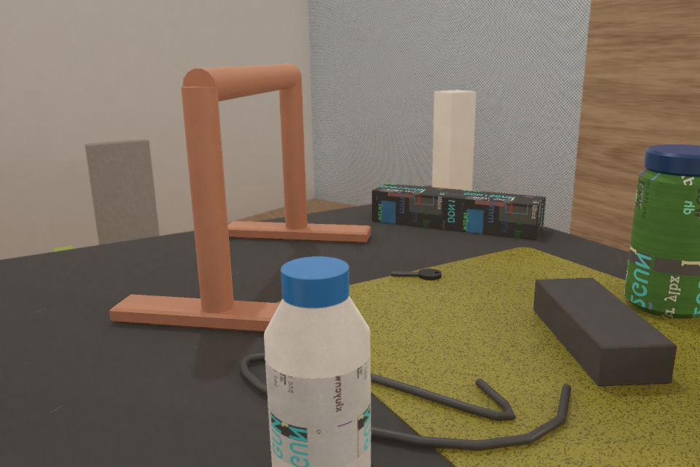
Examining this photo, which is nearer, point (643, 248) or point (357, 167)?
point (643, 248)

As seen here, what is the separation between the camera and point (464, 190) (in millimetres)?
695

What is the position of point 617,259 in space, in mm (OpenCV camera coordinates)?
(257, 25, 573)

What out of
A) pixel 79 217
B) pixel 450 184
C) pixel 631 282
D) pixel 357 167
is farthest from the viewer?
pixel 357 167

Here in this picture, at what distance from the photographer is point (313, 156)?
4.792 metres

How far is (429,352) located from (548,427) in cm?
10.4

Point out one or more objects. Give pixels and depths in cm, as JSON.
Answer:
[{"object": "key", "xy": [420, 273], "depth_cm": 53.0}, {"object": "block", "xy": [604, 333], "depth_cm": 36.3}]

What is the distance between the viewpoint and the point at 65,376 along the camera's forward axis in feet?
1.234

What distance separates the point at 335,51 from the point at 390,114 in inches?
25.89

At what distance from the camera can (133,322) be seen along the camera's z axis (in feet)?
1.462

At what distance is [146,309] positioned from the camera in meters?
0.444

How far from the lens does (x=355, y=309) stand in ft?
0.878

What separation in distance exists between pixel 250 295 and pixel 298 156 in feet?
0.600

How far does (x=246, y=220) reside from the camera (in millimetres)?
4274

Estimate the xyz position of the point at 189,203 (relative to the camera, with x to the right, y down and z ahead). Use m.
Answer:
(-1.057, -0.199, 3.930)

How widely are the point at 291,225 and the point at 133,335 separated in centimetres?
24.5

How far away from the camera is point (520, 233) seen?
25.19 inches

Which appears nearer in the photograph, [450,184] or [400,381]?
[400,381]
